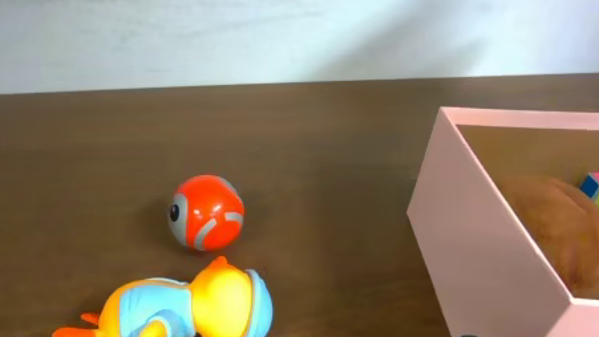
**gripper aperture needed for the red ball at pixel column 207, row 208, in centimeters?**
5.4 cm or so.

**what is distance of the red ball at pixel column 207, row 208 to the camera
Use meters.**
Roughly 0.311 m.

